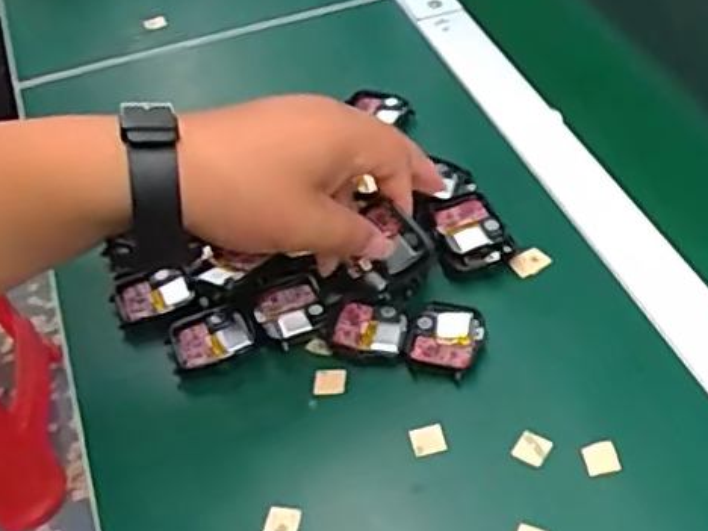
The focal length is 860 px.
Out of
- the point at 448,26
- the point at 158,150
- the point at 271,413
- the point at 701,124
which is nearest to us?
the point at 158,150

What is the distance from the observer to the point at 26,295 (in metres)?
1.537

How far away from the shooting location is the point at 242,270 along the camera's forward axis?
497mm

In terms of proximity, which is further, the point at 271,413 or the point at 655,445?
the point at 271,413

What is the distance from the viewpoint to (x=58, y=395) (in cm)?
136.1

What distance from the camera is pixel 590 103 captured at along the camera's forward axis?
1.039m

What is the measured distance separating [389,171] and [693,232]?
80.8cm

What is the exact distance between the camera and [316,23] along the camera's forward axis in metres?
0.719

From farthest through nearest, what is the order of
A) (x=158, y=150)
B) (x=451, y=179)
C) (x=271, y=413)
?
(x=451, y=179) > (x=271, y=413) > (x=158, y=150)

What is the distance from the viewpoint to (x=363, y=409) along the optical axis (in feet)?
1.451

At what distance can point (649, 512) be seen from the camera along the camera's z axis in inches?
15.07

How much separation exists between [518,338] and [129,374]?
21.3 centimetres

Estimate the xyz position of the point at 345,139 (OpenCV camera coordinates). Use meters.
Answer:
(-0.003, -0.059, 0.410)

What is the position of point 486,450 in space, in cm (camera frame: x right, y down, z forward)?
(6.5, 9.0, 41.7)

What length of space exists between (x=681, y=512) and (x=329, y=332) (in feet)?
0.663

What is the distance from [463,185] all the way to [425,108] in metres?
0.286

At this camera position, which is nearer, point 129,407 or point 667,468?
point 667,468

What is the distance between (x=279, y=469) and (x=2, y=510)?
3.014ft

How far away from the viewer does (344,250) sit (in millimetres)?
437

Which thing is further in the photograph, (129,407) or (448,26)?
(448,26)

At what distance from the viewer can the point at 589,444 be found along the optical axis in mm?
411

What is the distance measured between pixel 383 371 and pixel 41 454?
895mm

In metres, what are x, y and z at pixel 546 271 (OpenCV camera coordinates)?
(0.112, 0.003, 0.493)
